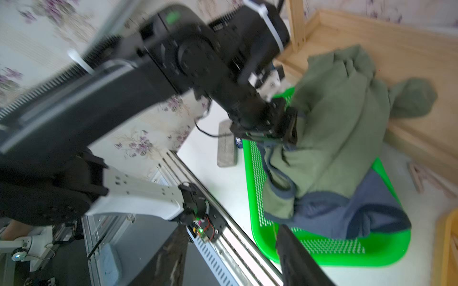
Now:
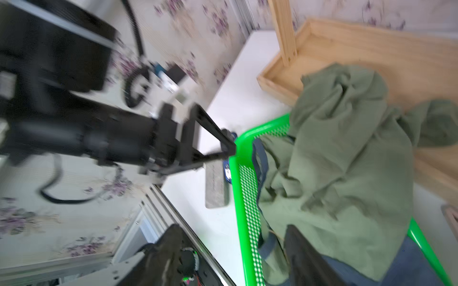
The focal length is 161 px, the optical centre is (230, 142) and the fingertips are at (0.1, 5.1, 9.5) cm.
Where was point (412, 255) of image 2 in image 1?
[374, 181]
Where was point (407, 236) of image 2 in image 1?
[371, 168]
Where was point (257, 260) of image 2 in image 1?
[260, 198]
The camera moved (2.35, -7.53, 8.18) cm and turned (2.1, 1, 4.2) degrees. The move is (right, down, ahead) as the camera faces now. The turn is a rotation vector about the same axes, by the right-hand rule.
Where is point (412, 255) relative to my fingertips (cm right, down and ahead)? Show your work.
In image 1: (374, 181)
Lens distortion: small
Corrected for the turn = (374, 181) rotated by (-2.1, -1, -4.2) degrees = (373, 176)
Disparity in y = 176 - 255 = -79 px
Pixels from centre = 176 - 142 = 34 px
Depth = (focal length * move down - pixels from centre * move ahead) / disparity = (161 * (-7.53) - 34 * 8.18) / (-79) = (-1212.33 - 278.12) / (-79) = -1490.45 / (-79) = 18.9 cm
Right of the camera ≈ 21.5 cm
Down from the camera ≈ 12.5 cm
Offset = (right, down, depth) - fingertips = (21.5, 12.5, 18.9) - (0.1, 5.1, 9.5) = (21.4, 7.4, 9.4) cm
Between the fingers? no
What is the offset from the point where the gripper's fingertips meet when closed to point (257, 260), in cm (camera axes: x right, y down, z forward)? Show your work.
In image 1: (260, 198)
Lens distortion: small
Corrected for the turn = (260, 198) rotated by (-2.1, -1, -4.2) degrees = (262, 202)
Disparity in y = 202 - 260 = -58 px
Pixels from centre = 202 - 142 = 60 px
Depth = (focal length * move down - pixels from centre * move ahead) / disparity = (161 * (-7.53) - 60 * 8.18) / (-58) = (-1212.33 - 490.8) / (-58) = -1703.13 / (-58) = 29.4 cm
Right of the camera ≈ 4.9 cm
Down from the camera ≈ 20.3 cm
Offset = (right, down, depth) - fingertips = (4.9, 20.3, 29.4) - (0.1, 5.1, 9.5) = (4.8, 15.2, 19.9) cm
Between the fingers? no
